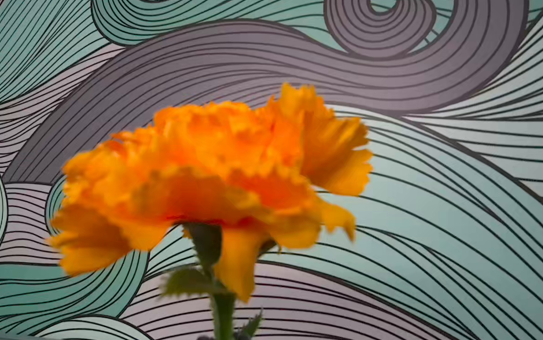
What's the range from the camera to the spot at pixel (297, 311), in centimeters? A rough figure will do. Approx. 31 centimeters
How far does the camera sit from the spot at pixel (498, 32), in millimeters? Approx. 299 millimeters
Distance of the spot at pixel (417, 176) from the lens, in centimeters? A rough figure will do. Approx. 30 centimeters
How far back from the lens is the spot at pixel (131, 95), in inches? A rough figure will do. Approx. 14 inches
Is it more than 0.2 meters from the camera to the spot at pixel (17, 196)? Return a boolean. True
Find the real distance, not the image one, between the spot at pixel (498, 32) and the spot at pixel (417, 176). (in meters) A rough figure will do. Approx. 0.13 meters
